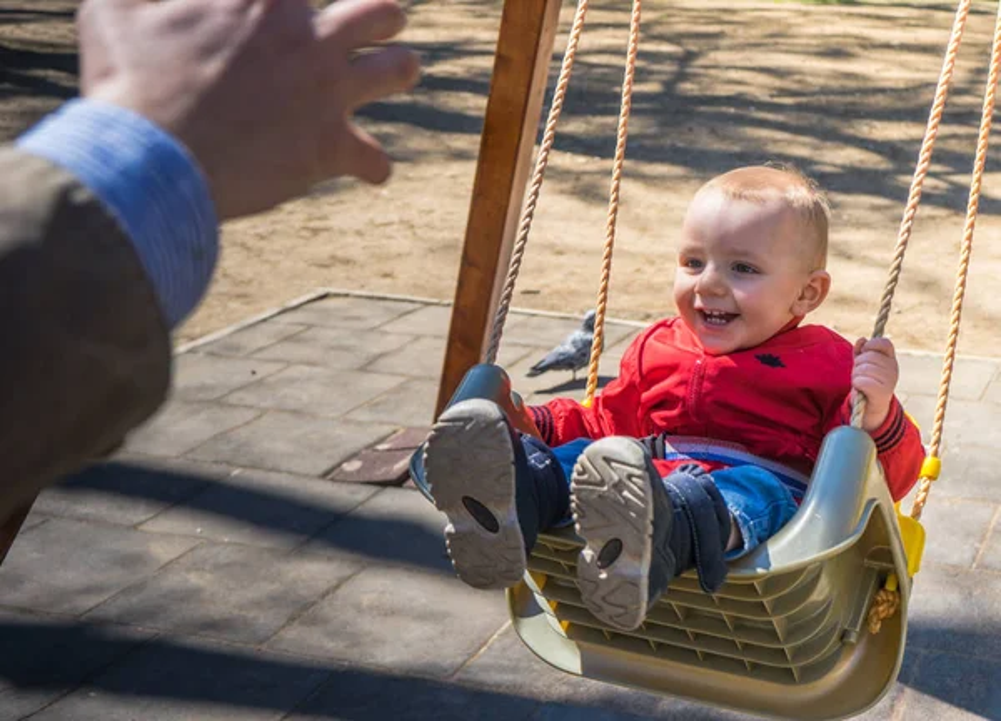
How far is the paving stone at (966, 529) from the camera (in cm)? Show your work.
Endpoints: (922, 521), (1000, 521)
True size ≈ 22.3 cm
Size in pixels = 1000 - 922 = 78 px
Focal length ≈ 1500 px
Distance = focal length · true size / size in pixels = 1500 · 22.3 / 78 = 428.8 cm
